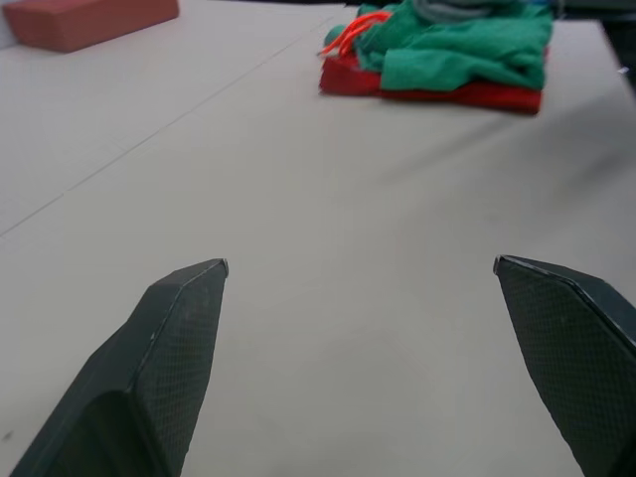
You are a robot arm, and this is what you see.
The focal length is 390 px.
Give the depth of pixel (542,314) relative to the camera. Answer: about 8.0 centimeters
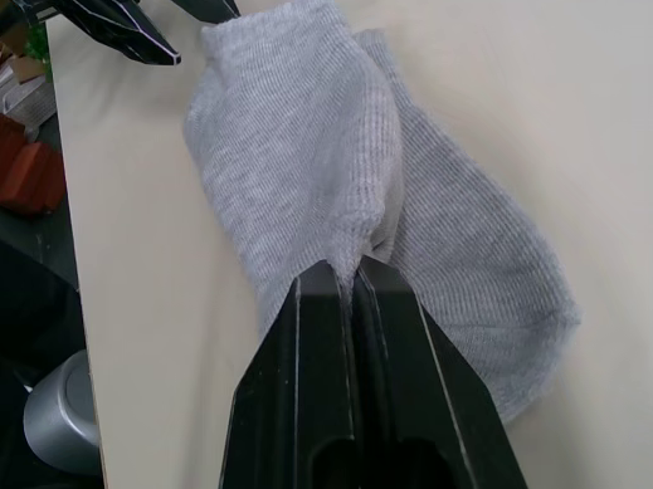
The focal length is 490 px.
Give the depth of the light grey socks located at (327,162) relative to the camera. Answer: about 13.5 centimeters
